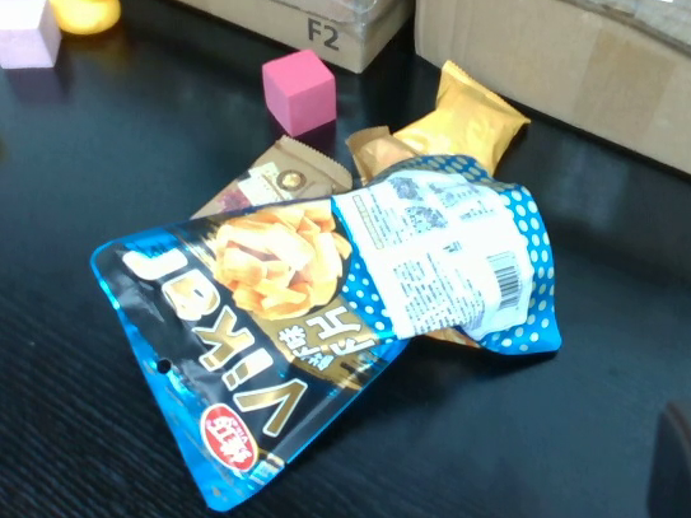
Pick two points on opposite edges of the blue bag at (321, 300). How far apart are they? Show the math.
True size: about 23.1 cm
Opposite edges: (149, 385), (532, 198)
Size in pixels = sqrt((532 - 149)^2 + (385 - 198)^2) = 426 px
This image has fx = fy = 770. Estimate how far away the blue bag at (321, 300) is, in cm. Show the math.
Depth = focal length * true size / size in pixels = 770 * 23.1 / 426 = 41.8 cm
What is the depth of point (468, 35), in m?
0.55
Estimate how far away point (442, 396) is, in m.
0.42
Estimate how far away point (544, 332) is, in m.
0.44
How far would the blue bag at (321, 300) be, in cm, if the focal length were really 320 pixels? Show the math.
Depth = focal length * true size / size in pixels = 320 * 23.1 / 426 = 17.4 cm
